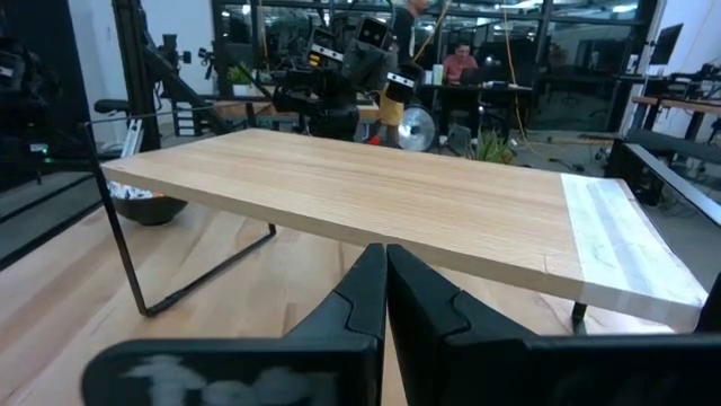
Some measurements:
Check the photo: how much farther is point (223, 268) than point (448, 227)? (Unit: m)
About 0.22 m
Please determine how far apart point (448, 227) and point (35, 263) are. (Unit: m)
About 0.48 m
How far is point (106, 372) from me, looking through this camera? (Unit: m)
About 0.03 m
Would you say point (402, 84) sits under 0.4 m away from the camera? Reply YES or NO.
NO
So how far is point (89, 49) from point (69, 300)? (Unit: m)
About 3.65 m
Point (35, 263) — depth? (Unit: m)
About 0.43 m
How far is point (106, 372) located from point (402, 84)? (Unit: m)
About 0.59 m
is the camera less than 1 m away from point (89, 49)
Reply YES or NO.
NO
